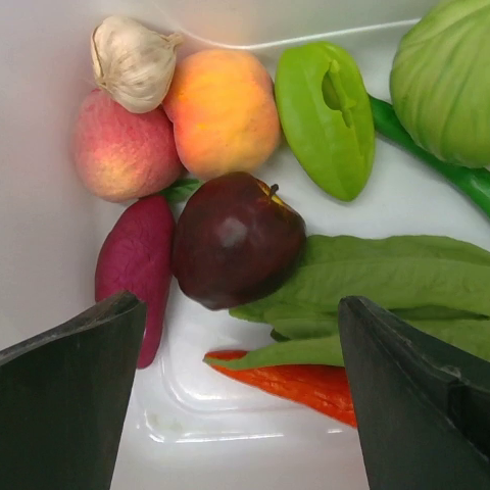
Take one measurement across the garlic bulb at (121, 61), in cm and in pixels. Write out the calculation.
Real size ≈ 4.3 cm
Edges: (91, 52), (171, 78)
Apparent size = √((171 - 91)² + (78 - 52)²) = 84 px
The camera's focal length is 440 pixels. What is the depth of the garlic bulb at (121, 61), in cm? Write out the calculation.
Depth = focal length × real size / apparent size = 440 × 4.3 / 84 = 22.5 cm
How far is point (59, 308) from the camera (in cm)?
25.2
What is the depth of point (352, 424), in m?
0.270
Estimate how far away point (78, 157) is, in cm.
26.1
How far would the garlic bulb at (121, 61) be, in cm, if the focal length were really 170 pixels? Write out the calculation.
Depth = focal length × real size / apparent size = 170 × 4.3 / 84 = 8.7 cm
